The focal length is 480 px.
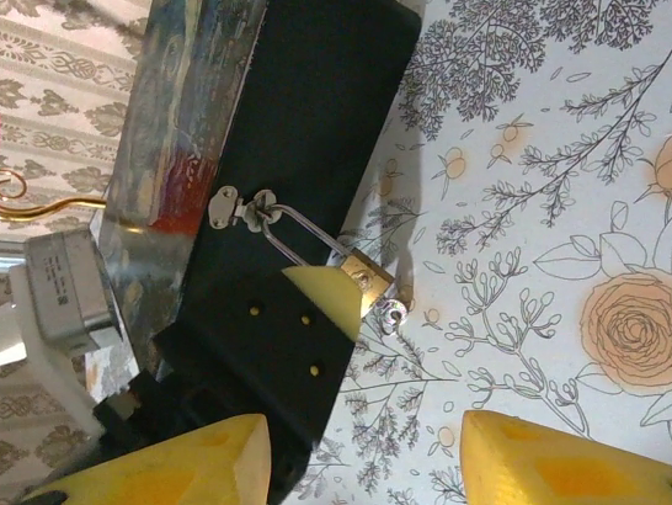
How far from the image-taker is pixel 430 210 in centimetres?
23.4

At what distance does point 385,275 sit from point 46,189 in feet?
2.254

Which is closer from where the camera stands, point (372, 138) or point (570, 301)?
point (570, 301)

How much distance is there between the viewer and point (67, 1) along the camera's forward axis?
1.607ft

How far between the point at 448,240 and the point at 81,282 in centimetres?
15.5

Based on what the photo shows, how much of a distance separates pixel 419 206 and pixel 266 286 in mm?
105

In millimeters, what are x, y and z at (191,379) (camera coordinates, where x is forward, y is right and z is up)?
(150, -44, -39)

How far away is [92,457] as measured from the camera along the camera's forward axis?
0.158 metres

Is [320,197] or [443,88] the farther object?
[320,197]

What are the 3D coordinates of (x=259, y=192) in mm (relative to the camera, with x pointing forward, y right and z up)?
(237, -37, 29)

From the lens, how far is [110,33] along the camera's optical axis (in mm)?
531

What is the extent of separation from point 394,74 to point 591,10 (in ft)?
0.329

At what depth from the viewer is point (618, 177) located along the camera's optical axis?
0.543 ft

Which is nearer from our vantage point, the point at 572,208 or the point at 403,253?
the point at 572,208

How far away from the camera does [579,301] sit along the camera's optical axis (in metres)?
0.173

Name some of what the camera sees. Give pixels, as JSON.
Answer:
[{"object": "padlock", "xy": [364, 276]}]

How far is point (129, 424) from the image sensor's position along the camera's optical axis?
0.151m

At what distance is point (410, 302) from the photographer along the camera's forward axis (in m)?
0.239
